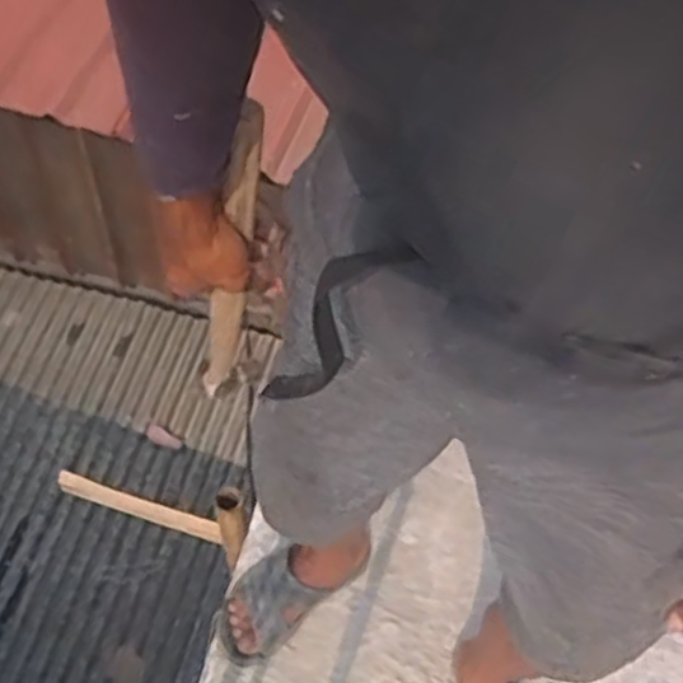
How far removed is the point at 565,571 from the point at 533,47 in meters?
0.588

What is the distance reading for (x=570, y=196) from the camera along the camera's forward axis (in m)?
0.324

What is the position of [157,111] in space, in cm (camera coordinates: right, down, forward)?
(-11.7, -14.3, 58.3)

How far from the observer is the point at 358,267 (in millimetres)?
509

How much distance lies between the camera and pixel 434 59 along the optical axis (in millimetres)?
279

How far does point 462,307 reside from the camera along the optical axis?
0.502 m

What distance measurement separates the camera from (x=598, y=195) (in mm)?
315

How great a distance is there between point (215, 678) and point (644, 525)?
0.893 m

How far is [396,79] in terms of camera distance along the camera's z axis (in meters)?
0.299

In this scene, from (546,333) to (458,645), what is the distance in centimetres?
108.8

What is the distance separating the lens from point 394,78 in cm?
29.9

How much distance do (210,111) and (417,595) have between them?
104.6 centimetres

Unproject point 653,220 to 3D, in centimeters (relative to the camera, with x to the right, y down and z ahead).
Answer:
(10.2, -3.9, 31.3)

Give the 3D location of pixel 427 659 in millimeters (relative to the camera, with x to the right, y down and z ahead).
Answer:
(133, 497, 1409)

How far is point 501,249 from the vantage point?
39.2cm

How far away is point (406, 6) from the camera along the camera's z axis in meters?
0.262
